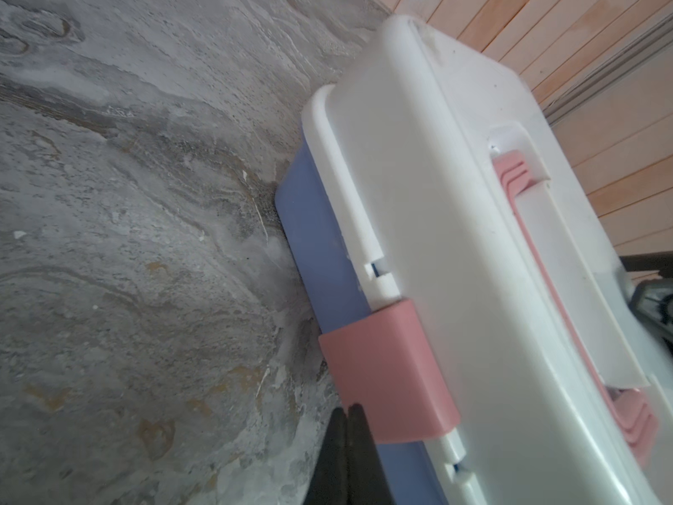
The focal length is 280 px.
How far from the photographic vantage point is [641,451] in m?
0.103

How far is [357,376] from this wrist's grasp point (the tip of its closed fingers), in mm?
33

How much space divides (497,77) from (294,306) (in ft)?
0.550

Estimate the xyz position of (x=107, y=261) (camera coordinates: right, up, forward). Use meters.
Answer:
(-0.112, -0.004, 0.143)

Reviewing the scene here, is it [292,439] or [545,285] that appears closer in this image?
[545,285]

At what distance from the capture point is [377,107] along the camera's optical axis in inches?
4.55

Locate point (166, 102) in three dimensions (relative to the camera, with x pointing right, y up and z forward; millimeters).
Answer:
(-109, 90, 190)

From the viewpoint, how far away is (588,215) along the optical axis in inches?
6.21

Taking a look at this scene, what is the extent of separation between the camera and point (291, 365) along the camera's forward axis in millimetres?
170

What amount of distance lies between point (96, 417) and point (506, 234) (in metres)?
0.174

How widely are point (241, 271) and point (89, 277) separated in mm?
69

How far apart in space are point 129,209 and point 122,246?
0.020m

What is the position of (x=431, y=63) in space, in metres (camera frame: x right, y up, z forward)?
(0.035, 0.065, 0.106)

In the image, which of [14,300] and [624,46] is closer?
[14,300]

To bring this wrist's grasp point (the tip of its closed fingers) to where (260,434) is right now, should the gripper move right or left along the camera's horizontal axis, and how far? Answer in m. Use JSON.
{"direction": "left", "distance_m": 0.043}

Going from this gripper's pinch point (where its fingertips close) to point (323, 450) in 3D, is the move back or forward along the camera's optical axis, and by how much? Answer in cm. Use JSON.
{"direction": "back", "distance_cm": 2.0}

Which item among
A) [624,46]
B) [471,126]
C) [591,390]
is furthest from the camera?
[624,46]

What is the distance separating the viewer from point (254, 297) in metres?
0.174

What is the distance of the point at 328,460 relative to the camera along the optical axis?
6.9 cm

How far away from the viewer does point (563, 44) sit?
56.0 centimetres

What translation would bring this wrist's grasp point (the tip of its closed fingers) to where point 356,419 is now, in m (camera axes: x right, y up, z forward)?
(0.003, 0.007, -0.009)

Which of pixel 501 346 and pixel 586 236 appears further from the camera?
pixel 586 236

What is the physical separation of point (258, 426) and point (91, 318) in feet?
0.302

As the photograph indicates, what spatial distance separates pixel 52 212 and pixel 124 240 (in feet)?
0.098

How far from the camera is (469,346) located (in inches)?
3.96

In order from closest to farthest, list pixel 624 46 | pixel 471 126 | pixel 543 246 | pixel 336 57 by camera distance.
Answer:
pixel 471 126, pixel 543 246, pixel 336 57, pixel 624 46

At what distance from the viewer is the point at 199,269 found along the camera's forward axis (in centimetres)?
16.3
